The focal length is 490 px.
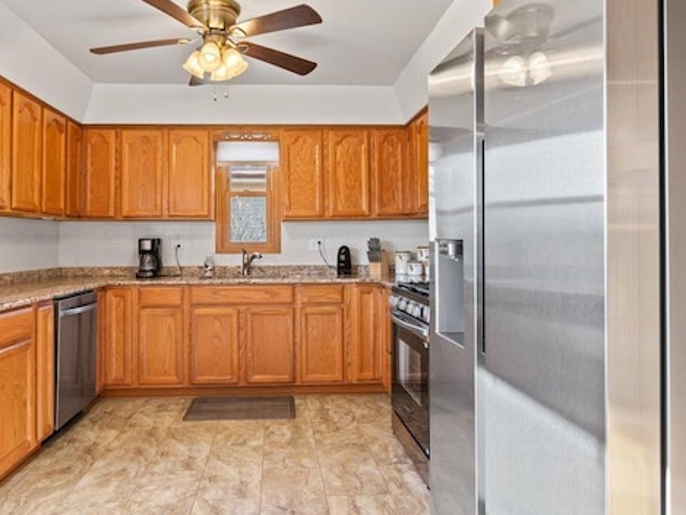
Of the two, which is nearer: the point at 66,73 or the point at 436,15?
the point at 436,15

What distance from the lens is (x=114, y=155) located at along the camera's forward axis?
4.12 metres

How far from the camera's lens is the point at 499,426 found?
1.35m

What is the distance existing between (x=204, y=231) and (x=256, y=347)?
1252mm

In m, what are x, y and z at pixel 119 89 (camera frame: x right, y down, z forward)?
(-1.94, -1.46, 4.06)

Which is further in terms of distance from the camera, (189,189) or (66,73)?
(189,189)

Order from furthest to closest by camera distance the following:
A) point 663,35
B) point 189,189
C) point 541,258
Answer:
point 189,189, point 541,258, point 663,35

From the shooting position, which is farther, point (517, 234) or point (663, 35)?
point (517, 234)

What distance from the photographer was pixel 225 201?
4.57 metres

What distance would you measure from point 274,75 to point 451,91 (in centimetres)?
267

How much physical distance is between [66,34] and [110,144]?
1213mm

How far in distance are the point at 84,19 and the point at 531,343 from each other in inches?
121

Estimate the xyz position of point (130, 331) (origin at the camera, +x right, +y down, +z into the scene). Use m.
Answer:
(-1.72, 0.60, 3.86)

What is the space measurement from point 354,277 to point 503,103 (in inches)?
119

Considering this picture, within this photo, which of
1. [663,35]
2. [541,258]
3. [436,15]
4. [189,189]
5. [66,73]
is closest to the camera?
[663,35]

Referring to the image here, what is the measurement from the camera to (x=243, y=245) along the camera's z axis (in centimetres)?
459

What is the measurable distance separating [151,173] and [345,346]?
2.24 m

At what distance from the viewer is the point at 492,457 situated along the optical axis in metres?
1.40

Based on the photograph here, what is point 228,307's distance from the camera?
3948 mm

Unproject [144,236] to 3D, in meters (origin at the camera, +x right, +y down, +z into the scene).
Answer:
(-1.86, -0.20, 4.43)

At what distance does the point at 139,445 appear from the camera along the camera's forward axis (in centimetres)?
298

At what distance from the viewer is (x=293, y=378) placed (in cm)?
403

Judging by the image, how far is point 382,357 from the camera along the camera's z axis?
4075 millimetres
